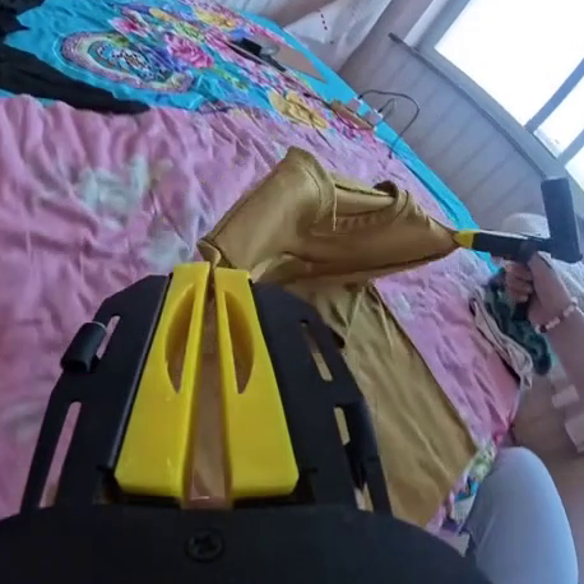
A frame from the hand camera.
How much more distant than the spot at 86,96 is the spot at 459,77?
1: 2.5 metres
2: 1.4 metres
Answer: 2: 1.4 metres
Work out how far the spot at 92,258 is from the camera's viewpoint.
1: 0.6 metres
2: 0.4 metres
Answer: 2: 0.4 metres
nearer the camera? the spot at 398,154 or the spot at 492,193
1: the spot at 398,154
2: the spot at 492,193
Answer: 1: the spot at 398,154
Camera distance of the spot at 481,171?
1: 1.9 metres
2: 3.4 metres
Answer: 1: 1.9 metres
